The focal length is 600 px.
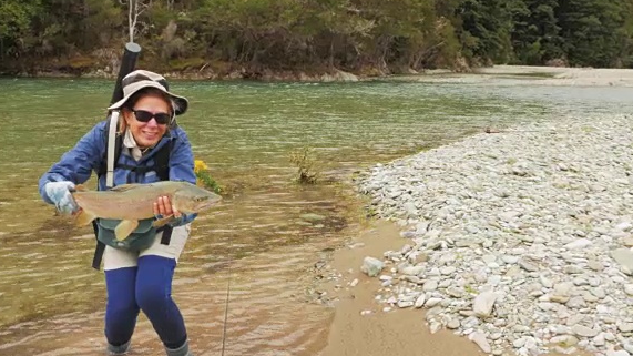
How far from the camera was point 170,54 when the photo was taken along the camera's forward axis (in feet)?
165

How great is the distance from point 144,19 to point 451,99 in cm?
3414

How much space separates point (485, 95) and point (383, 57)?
27694mm

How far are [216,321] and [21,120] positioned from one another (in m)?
16.7

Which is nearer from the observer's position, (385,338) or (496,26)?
(385,338)

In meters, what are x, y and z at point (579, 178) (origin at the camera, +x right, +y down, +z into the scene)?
(3.99, 0.00, 9.01)

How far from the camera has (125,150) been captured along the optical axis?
12.8 ft

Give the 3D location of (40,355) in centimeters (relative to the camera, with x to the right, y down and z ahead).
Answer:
(-218, 140, 471)

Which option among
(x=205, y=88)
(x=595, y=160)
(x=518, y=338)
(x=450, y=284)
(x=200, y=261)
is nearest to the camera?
(x=518, y=338)

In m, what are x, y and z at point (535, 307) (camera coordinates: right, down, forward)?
(1.68, 0.99, 4.53)

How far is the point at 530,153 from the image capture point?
11322 mm

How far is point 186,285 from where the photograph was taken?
6.16 metres

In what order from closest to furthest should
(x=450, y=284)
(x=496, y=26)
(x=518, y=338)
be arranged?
(x=518, y=338)
(x=450, y=284)
(x=496, y=26)

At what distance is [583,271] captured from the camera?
498 cm

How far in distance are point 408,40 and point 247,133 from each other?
4762 cm

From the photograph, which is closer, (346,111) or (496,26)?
(346,111)

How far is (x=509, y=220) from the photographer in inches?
259

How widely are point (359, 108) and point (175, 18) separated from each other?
32581 mm

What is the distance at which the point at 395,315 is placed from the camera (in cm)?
504

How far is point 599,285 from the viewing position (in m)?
4.72

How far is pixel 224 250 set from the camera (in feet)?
24.0

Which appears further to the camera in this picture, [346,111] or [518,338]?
[346,111]

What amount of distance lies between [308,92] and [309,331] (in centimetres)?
3106
